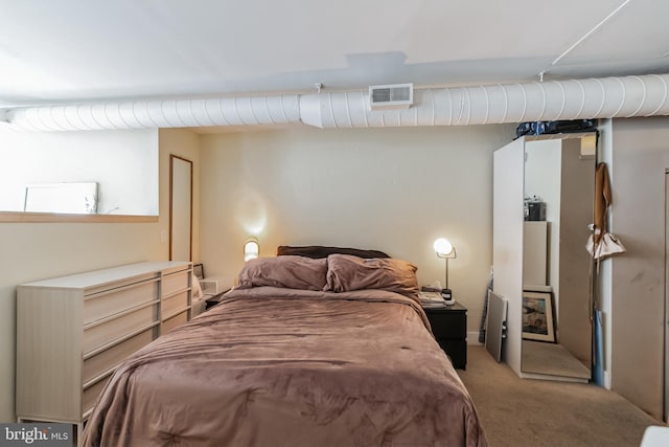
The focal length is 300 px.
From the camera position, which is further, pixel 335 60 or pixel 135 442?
pixel 335 60

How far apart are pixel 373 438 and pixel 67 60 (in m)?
2.93

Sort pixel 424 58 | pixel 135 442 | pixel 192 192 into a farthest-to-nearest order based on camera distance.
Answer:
pixel 192 192
pixel 424 58
pixel 135 442

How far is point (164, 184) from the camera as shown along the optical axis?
312 cm

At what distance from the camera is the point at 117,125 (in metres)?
2.64

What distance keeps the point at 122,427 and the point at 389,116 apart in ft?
8.02

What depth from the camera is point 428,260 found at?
3.35m

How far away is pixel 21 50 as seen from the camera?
1.94 meters

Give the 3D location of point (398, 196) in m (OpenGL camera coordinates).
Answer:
(0.72, 0.30, -3.38)

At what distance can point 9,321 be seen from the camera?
1845 mm

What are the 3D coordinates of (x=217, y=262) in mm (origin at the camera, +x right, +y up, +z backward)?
(-1404, -466, -3656)

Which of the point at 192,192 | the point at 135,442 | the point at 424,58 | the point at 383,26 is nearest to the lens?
the point at 135,442

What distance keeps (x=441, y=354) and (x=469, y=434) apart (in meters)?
0.43

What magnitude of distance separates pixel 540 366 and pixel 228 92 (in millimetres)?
3594

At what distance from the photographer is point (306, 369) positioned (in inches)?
55.0

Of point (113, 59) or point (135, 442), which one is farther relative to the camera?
point (113, 59)

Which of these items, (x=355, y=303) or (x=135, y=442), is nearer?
(x=135, y=442)

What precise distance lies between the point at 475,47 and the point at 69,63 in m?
2.73

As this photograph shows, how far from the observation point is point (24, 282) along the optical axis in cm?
190

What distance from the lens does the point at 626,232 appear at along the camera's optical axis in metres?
2.42

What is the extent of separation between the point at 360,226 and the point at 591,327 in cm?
222

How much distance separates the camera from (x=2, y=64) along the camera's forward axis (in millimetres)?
2096

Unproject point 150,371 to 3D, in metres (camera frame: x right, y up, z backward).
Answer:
(-0.87, -0.69, -1.43)
